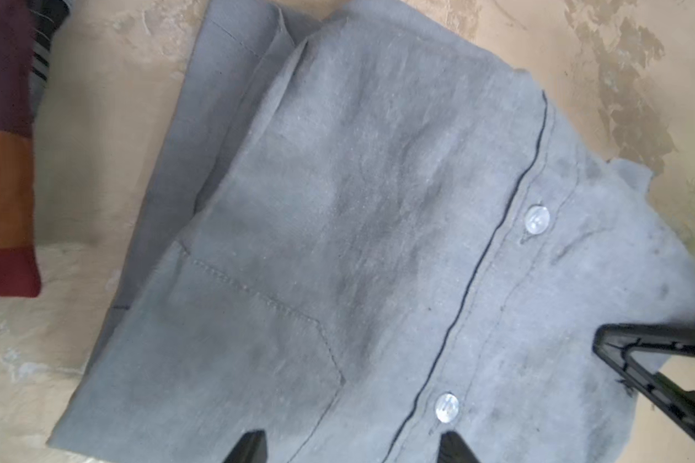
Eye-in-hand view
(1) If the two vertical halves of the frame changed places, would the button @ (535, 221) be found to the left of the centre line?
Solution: yes
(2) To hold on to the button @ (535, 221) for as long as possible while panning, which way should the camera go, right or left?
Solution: right
